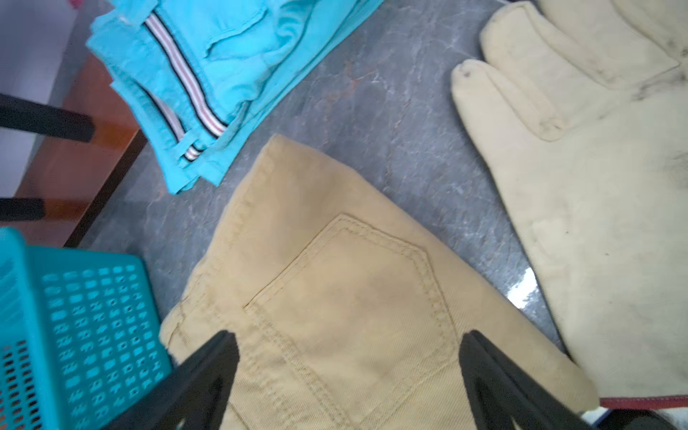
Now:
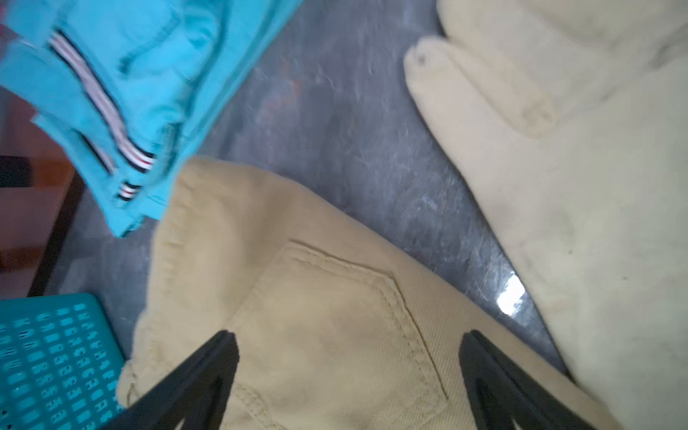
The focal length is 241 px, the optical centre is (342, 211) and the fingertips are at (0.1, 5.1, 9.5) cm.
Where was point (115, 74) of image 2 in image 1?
[199, 54]
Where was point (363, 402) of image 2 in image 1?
[387, 353]
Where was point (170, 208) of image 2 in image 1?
[254, 172]
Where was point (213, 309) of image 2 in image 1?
[269, 262]
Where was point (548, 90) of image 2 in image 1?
[560, 107]
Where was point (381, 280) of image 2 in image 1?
[415, 253]
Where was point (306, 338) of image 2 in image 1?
[343, 295]
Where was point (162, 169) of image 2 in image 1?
[228, 138]
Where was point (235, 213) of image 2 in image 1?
[304, 184]
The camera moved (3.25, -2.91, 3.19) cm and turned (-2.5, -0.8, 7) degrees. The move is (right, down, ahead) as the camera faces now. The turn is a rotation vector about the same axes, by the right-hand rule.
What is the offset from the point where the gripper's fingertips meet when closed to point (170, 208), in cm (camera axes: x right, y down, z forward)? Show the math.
In image 1: (254, 172)
Lens distortion: small
Without the rotation = (254, 172) rotated by (2.5, 0.8, -7) degrees = (252, 172)
Parallax in x = 252 - 170 = 82 px
Pixels from centre = 252 - 342 = -90 px
Depth = (focal length · move right - pixels from centre · move ahead) / parallax = (241 · 3.25 - (-90) · 3.19) / 82 = (783.25 - (-287.1)) / 82 = 1070.35 / 82 = 13.1 cm
Right of the camera = (x - centre x) · depth / focal length = (170 - 342) · 13.1 / 241 = -9.3 cm
Down from the camera = (y - centre y) · depth / focal length = (208 - 211) · 13.1 / 241 = -0.2 cm
Offset = (right, down, depth) - fingertips = (-9.3, -0.2, 13.1) - (0.1, 5.1, 9.5) = (-9.4, -5.3, 3.6) cm
Between the fingers? no
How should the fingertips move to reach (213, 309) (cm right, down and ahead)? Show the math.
In image 1: (269, 262)
Lens distortion: small
Without the rotation = (269, 262) rotated by (2.5, 0.8, -7) degrees = (279, 259)
Parallax in x = 279 - 213 = 66 px
Pixels from centre = 279 - 342 = -63 px
Depth = (focal length · move right - pixels from centre · move ahead) / parallax = (241 · 3.25 - (-63) · 3.19) / 66 = (783.25 - (-200.97)) / 66 = 984.22 / 66 = 14.9 cm
Right of the camera ≈ -8.0 cm
Down from the camera ≈ 5.6 cm
Offset = (right, down, depth) - fingertips = (-8.0, 5.6, 14.9) - (0.1, 5.1, 9.5) = (-8.1, 0.5, 5.4) cm
Between the fingers? no
